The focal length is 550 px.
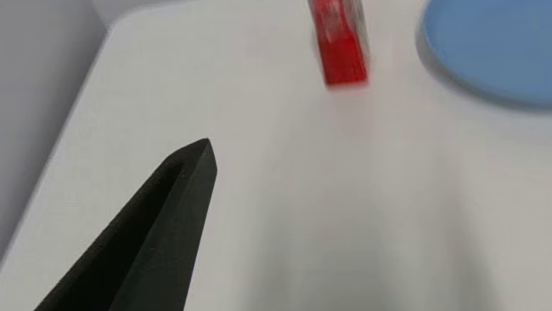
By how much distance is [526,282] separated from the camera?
0.866ft

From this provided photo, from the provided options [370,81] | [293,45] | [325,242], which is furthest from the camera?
[293,45]

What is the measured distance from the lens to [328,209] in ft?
1.114

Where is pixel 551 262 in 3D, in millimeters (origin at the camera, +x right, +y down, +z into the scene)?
(146, 57, 267)

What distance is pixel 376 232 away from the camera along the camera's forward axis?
31.7 cm

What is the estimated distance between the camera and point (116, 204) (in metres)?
0.399

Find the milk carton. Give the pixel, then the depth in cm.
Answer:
(339, 20), 38.7 cm

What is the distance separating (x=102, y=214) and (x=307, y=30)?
8.98 inches

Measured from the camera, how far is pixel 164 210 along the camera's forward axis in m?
0.102

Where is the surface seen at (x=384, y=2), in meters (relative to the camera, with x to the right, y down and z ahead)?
(0.099, -0.139, 0.492)

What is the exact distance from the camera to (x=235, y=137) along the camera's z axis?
0.413 meters

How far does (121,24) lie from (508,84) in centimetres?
39.0

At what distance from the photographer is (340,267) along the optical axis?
0.307m

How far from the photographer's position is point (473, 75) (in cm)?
38.3

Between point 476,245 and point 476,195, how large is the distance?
0.118ft

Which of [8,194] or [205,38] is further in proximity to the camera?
[205,38]

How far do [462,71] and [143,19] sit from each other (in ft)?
1.117

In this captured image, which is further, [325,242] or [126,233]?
[325,242]
